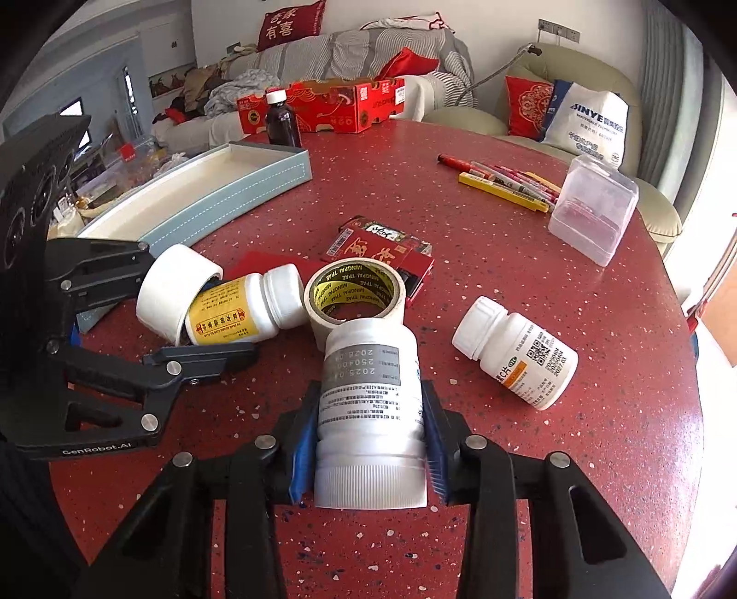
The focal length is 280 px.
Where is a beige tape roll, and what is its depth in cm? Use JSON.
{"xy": [351, 279], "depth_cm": 15.1}
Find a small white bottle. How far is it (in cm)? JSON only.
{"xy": [518, 352], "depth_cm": 10.8}
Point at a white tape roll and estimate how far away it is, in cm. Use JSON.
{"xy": [180, 273], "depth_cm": 11.8}
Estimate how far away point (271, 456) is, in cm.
7.1
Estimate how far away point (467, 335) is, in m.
0.123
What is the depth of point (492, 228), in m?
0.217
